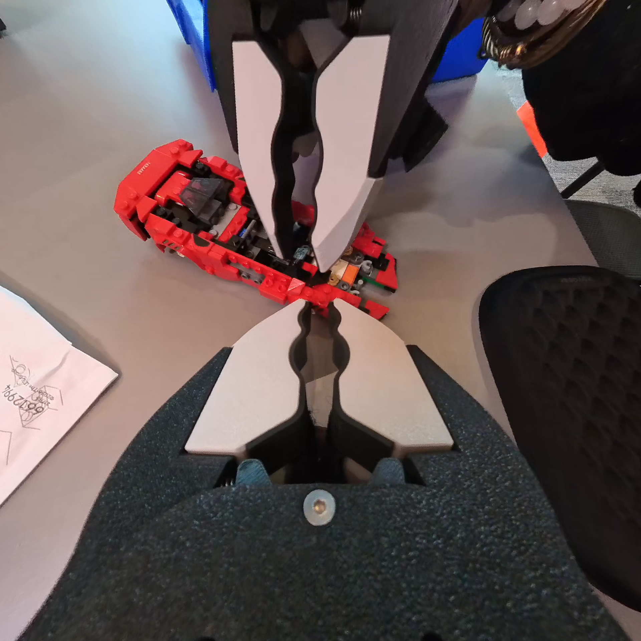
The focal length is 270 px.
- the point at <161, 195> z-depth: 6.1 inches
- the point at <377, 343> camera distance: 3.8 inches
- the point at <394, 255> distance to camera: 7.6 inches
- the point at <487, 133> vs the point at <258, 122> nearer: The point at <258, 122>
